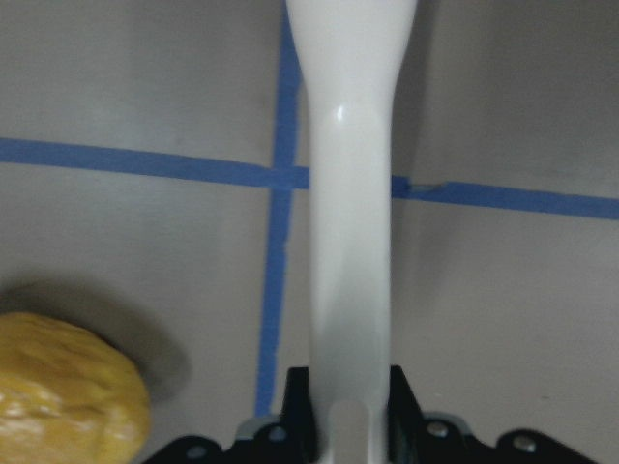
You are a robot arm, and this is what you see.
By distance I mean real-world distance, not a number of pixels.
Find the distance between pixel column 397, row 208 and pixel column 191, row 421.
Answer:
153 mm
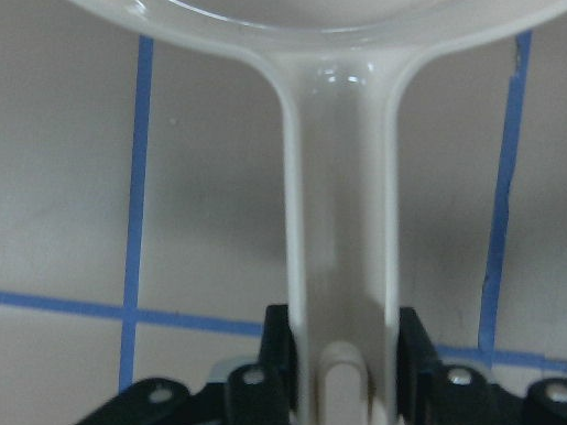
Find the distance between pixel column 494, row 141 and pixel column 72, row 203.
Answer:
293 mm
